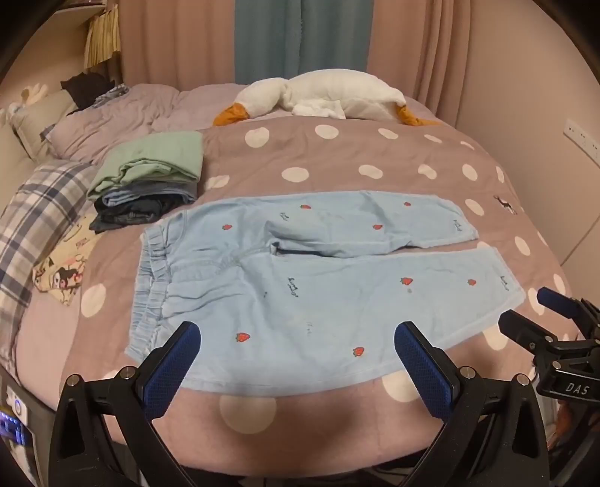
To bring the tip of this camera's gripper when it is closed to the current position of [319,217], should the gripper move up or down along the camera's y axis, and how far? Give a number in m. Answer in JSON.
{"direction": "up", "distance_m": 0.103}

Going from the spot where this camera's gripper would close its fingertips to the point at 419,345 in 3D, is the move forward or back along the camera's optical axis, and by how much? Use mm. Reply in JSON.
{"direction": "back", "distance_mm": 46}

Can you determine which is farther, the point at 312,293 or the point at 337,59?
the point at 337,59

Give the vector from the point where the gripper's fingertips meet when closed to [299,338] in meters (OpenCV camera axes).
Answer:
(0.000, 0.068, 0.147)

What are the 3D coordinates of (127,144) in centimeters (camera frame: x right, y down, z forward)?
(-41.9, -27.4, 39.8)

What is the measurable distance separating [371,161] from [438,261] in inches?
14.10

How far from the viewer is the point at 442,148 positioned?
623mm

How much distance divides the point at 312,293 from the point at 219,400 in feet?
0.623

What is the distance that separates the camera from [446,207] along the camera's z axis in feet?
1.582

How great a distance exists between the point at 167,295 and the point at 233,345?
136 mm

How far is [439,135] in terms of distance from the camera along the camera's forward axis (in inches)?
26.01

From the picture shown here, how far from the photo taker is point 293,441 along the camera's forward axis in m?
0.200

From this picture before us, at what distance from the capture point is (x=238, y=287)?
1.000 ft

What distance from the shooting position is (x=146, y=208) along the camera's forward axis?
407 mm

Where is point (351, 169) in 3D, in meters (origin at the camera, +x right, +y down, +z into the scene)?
(0.138, -0.230, 0.574)

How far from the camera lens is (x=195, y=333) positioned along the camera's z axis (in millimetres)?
103

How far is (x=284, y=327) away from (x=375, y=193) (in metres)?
0.364

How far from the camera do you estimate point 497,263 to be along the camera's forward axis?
14.66 inches

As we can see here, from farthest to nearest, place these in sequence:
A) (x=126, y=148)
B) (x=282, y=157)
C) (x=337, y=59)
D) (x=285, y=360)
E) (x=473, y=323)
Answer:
1. (x=337, y=59)
2. (x=282, y=157)
3. (x=126, y=148)
4. (x=473, y=323)
5. (x=285, y=360)

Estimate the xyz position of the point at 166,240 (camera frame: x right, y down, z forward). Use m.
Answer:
(-0.237, -0.028, 0.364)

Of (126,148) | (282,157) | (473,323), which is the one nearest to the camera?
(473,323)

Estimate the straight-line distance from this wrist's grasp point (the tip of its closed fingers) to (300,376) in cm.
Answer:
16.0

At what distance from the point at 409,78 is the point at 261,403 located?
1703 mm

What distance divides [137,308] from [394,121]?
0.965m

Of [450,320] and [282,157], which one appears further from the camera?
[282,157]

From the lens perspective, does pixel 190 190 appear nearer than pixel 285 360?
No

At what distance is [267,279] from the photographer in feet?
1.058
